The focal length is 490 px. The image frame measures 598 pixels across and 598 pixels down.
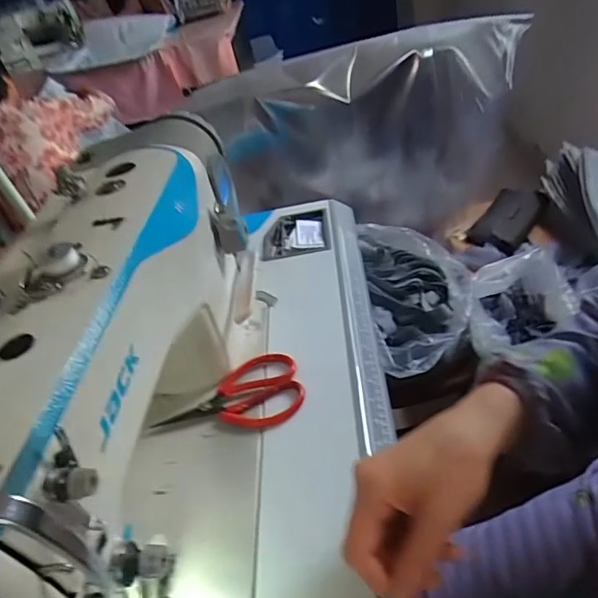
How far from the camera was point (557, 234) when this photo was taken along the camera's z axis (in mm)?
1141

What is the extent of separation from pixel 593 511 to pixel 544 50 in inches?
44.95

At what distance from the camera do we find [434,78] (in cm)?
100.3

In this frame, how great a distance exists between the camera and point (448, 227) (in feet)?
4.283

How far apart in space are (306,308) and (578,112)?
1090mm

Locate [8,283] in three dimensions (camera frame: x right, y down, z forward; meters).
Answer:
(-0.228, -0.012, 0.388)

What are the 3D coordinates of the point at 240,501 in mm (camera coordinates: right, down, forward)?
(-52, 180, 441)

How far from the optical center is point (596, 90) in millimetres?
1330

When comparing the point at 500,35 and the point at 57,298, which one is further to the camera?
the point at 500,35

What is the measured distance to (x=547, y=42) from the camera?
121.5 cm

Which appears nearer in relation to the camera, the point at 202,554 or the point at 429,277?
the point at 202,554

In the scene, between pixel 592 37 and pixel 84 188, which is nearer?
pixel 84 188

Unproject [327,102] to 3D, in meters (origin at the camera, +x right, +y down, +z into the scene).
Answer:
(0.057, -0.396, 0.998)

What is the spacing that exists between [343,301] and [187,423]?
0.260 metres

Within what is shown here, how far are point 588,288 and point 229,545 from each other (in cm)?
78.7

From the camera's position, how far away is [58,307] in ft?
1.017

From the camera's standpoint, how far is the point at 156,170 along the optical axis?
0.452m

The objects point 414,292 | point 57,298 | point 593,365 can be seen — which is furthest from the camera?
point 414,292

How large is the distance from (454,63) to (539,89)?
1.327ft

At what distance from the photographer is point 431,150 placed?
1.189 metres

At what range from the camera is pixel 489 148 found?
104.3 cm

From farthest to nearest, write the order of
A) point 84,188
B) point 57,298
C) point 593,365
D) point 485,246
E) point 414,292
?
point 485,246, point 414,292, point 84,188, point 593,365, point 57,298

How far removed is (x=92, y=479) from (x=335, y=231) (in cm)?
57.3
